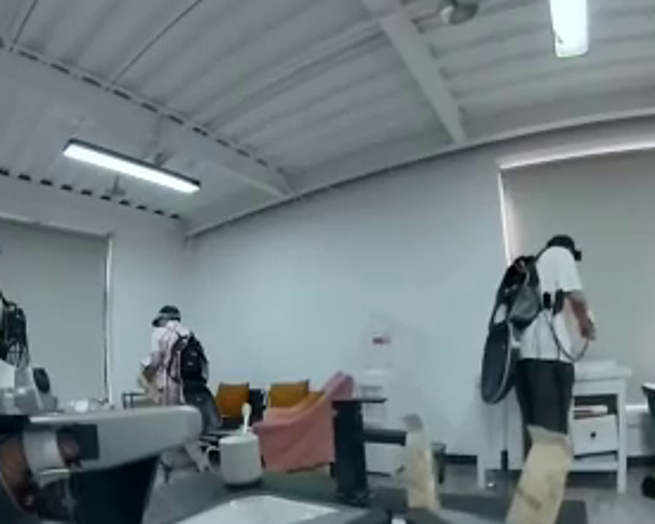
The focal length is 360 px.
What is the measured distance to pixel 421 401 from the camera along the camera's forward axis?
2784 mm

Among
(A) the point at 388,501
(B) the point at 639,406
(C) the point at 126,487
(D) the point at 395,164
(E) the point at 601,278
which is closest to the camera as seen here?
(C) the point at 126,487

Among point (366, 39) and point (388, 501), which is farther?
point (366, 39)

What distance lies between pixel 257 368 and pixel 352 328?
4.273 ft

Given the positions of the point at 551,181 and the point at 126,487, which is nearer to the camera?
the point at 126,487

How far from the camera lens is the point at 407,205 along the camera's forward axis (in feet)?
10.77

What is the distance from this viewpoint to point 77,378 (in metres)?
3.75

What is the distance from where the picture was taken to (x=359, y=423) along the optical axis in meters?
0.59

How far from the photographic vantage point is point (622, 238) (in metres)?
2.23

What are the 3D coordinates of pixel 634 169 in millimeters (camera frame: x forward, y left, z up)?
(2264, -2422, 883)

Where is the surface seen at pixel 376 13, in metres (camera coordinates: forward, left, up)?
(1.738, -0.198, 1.311)

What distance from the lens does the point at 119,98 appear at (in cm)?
252.9

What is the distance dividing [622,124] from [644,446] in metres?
2.60

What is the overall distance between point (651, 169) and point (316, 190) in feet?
10.44

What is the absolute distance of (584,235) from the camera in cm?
240.4

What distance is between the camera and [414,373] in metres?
2.88

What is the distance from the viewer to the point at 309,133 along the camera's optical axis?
318.3cm

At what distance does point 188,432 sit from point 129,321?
473.3 cm

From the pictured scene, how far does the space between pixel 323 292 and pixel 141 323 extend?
2.47 m

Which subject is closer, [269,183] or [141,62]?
[141,62]

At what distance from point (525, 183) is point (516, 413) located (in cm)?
194.1

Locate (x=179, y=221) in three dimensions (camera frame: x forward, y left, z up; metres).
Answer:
(4.974, 2.036, 0.583)

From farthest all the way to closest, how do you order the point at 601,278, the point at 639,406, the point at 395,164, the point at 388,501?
the point at 395,164 → the point at 601,278 → the point at 639,406 → the point at 388,501
